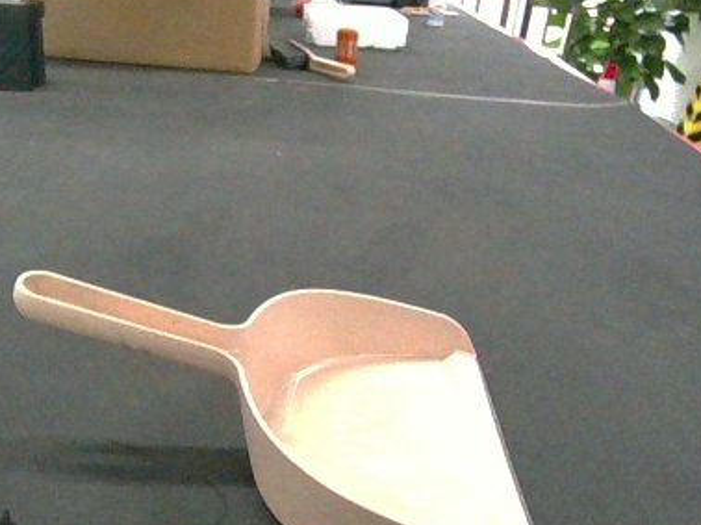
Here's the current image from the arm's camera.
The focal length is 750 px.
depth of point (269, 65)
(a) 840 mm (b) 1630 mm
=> b
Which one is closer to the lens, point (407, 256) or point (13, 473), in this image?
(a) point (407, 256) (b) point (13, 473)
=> b
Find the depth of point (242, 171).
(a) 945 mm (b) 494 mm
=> a
